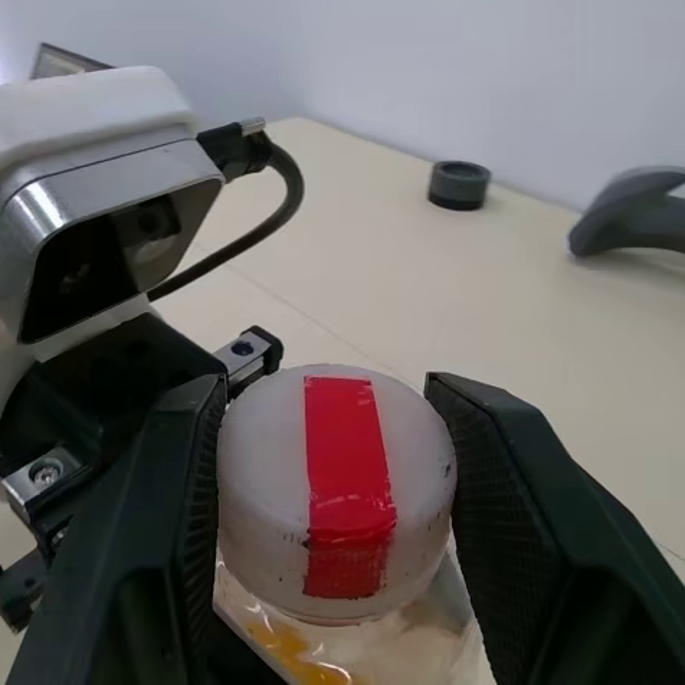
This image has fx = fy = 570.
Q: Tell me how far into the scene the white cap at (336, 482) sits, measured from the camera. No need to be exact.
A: 8 cm
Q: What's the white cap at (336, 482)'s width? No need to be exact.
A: 3 cm
